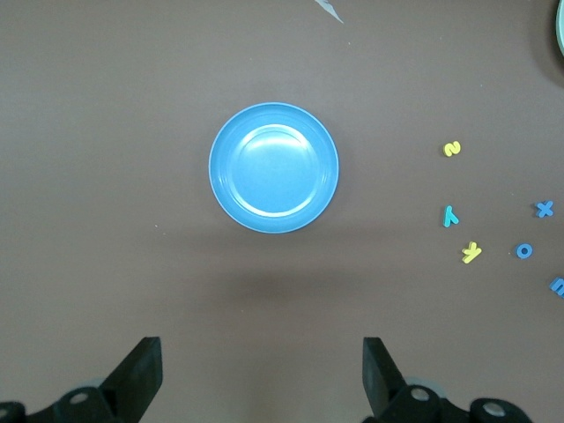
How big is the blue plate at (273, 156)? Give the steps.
Physical size ≈ 19.7 cm
Edges: (273, 103), (273, 233)
Size in pixels = 233 - 103 = 130 px
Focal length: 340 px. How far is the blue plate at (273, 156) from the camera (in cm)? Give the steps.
Distance from the camera = focal length × physical size / size in pixels = 340 × 19.7 / 130 = 51.5 cm
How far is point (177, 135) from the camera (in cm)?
53.3
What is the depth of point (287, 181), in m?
0.537
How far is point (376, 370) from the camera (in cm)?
12.5
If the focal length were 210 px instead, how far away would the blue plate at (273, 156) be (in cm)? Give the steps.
Distance from the camera = focal length × physical size / size in pixels = 210 × 19.7 / 130 = 31.8 cm
